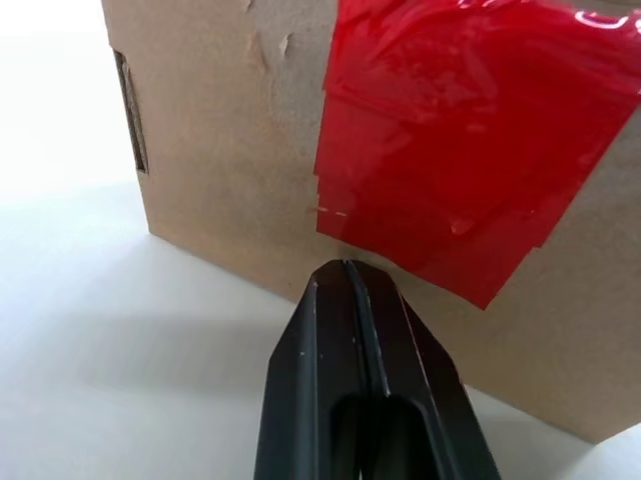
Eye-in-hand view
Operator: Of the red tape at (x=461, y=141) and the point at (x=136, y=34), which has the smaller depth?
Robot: red tape at (x=461, y=141)
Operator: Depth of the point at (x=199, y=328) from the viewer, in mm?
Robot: 107
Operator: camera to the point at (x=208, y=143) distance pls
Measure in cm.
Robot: 9
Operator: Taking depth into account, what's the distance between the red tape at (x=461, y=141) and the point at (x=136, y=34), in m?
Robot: 0.07
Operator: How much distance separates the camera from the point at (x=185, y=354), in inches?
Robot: 4
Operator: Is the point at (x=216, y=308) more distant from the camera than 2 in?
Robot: yep
